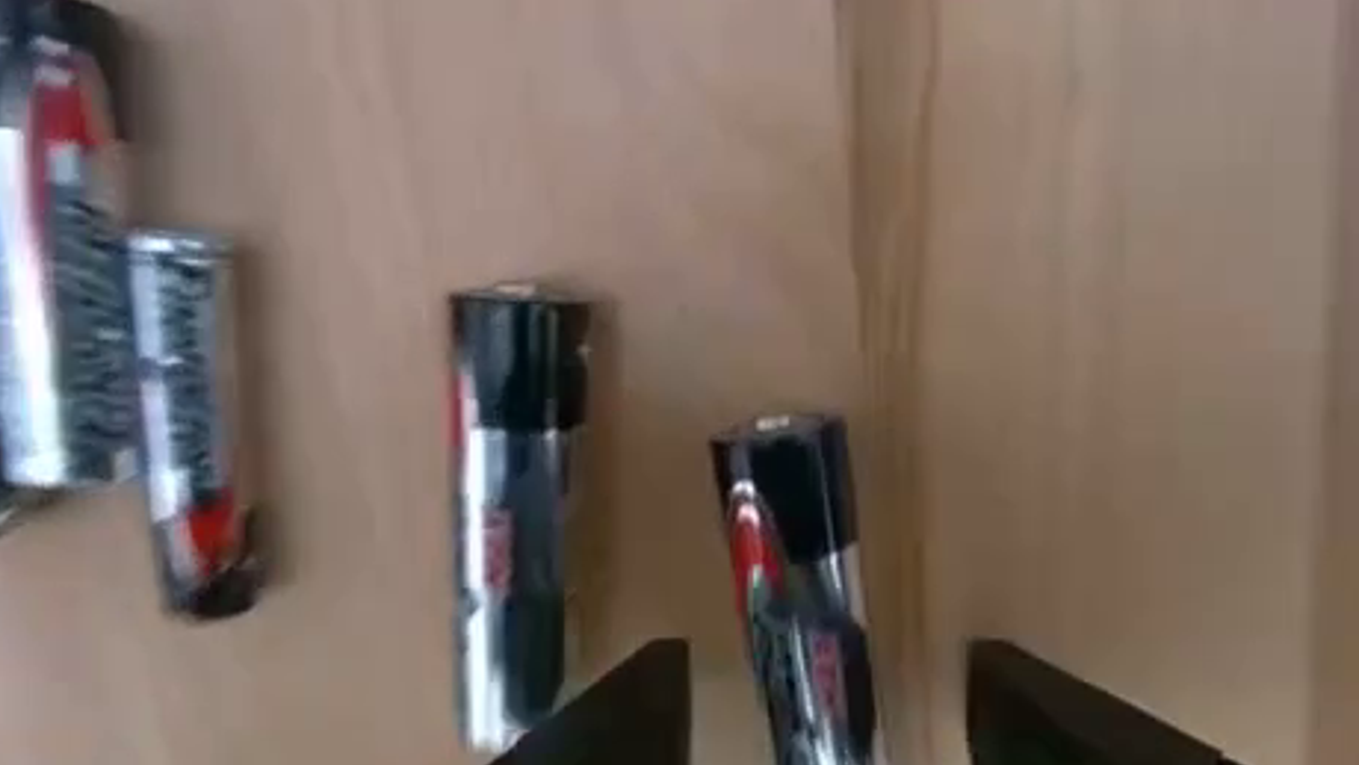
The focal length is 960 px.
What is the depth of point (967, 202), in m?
0.095
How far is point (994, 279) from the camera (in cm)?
9.7
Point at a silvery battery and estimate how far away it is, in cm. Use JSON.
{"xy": [33, 42], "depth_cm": 9.0}
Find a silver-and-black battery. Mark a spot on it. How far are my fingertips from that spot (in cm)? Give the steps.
Where the fingertips would meet: pixel (850, 682), depth ~ 11.0 cm
Silver-and-black battery: pixel (521, 326), depth ~ 9.2 cm
Ahead = object depth - fingertip depth = 9.2 - 11.0 = -1.8 cm
Right of the fingertips ~ -3.3 cm
Down from the fingertips ~ -3.7 cm
Distance = sqrt(ahead**2 + right**2 + down**2) = sqrt((-1.8)**2 + (-3.3)**2 + (-3.7)**2) = 5.3 cm
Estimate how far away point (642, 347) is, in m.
0.103
